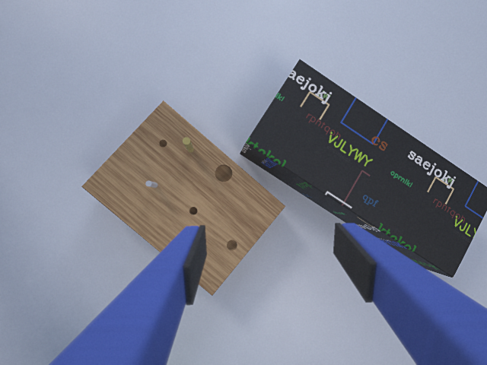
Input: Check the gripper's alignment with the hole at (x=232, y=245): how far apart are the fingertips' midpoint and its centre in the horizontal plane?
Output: about 2.1 centimeters
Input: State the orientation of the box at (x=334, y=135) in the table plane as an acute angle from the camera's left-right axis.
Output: about 32°
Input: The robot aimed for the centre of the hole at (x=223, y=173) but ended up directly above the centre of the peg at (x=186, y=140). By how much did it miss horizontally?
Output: about 3.2 centimeters
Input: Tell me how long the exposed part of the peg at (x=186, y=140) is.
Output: about 2.9 centimeters
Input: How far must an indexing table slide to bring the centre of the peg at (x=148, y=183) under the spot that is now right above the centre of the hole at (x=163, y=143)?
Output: about 3.3 centimeters
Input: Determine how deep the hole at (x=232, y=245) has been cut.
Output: about 0.5 centimeters
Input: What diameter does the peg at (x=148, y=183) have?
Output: about 0.4 centimeters
